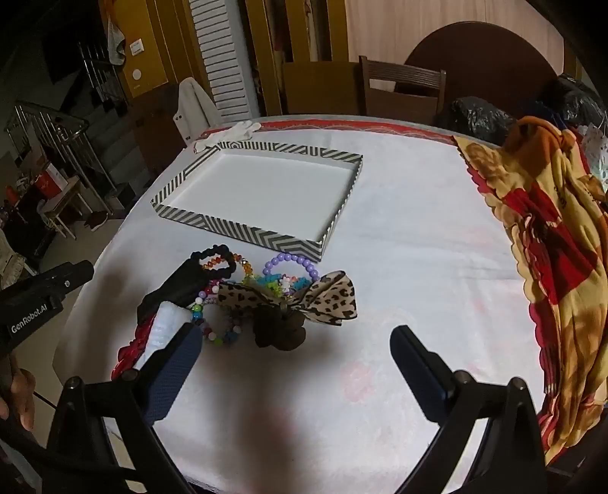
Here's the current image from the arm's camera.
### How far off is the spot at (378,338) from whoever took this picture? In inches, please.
9.1 in

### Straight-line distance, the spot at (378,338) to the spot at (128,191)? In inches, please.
97.2 in

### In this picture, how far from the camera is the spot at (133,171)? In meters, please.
1.950 m

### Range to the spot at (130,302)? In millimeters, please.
291 mm

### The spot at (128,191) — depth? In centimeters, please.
181.2 cm

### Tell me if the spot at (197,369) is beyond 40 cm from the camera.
No

